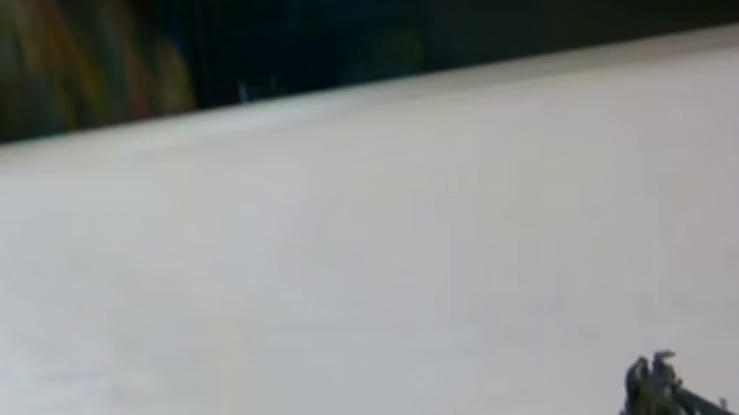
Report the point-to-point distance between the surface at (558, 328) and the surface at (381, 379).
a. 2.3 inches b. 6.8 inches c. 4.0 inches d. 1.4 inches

b

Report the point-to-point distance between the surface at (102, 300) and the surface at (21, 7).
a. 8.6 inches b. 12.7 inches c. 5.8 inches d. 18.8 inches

b

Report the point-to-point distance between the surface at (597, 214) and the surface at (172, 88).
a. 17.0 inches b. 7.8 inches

a

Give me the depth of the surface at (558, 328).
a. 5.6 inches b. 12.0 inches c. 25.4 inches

c

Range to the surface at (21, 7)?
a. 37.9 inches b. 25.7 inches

b

